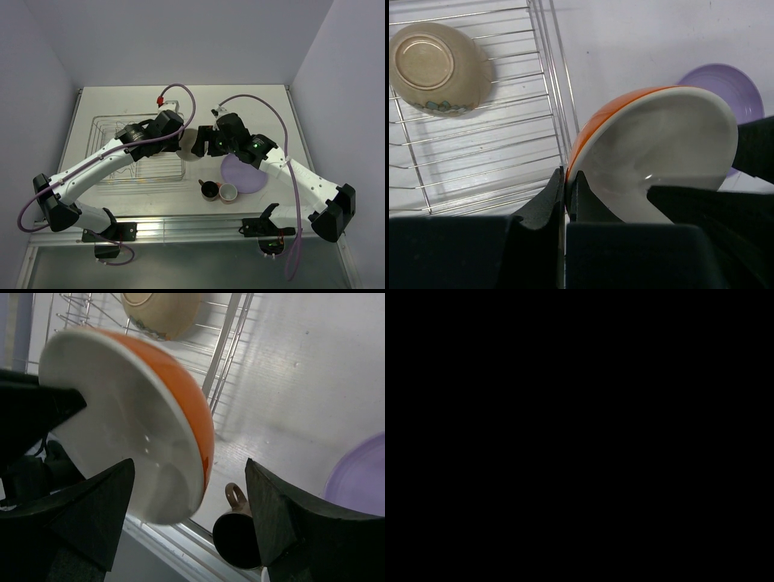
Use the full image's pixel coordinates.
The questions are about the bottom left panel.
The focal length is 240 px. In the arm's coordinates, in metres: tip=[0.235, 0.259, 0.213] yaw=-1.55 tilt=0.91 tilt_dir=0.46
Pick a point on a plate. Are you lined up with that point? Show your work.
Plate: at (361, 479)
Where the gripper would land if lowered straight down: (189, 465)
Gap right in the image ≈ 0.112 m
Gap up in the image ≈ -0.043 m
Image right, in the arm's axes = (cos(yaw), sin(yaw)) = (cos(-1.55), sin(-1.55)) = (0.021, -1.000)
Image up, in the arm's axes = (-sin(yaw), cos(yaw)) = (1.000, 0.021)
Move = gap right × image right + gap up × image up = 0.112 × (0.021, -1.000) + (-0.043) × (1.000, 0.021) = (-0.041, -0.113) m
New position = tip + move = (0.235, 0.259) + (-0.041, -0.113) = (0.194, 0.146) m
Length of the move = √((-0.041)² + (-0.113)²) = 0.120 m
Lined up (within 0.02 m)? 0.120 ≥ 0.02, so no
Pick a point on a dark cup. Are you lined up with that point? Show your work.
Dark cup: at (237, 536)
Where the gripper would land if lowered straight down: (189, 465)
Gap right in the image ≈ -0.018 m (measured in the arm's xy plane; from this camera angle, the point appears right of the landing spot)
Gap up in the image ≈ -0.118 m
Image right, in the arm's axes = (cos(yaw), sin(yaw)) = (cos(-1.55), sin(-1.55)) = (0.021, -1.000)
Image up, in the arm's axes = (-sin(yaw), cos(yaw)) = (1.000, 0.021)
Move = gap right × image right + gap up × image up = -0.018 × (0.021, -1.000) + (-0.118) × (1.000, 0.021) = (-0.118, 0.016) m
New position = tip + move = (0.235, 0.259) + (-0.118, 0.016) = (0.117, 0.275) m
Length of the move = √((-0.118)² + 0.016²) = 0.119 m
Lined up (within 0.02 m)? 0.119 ≥ 0.02, so no
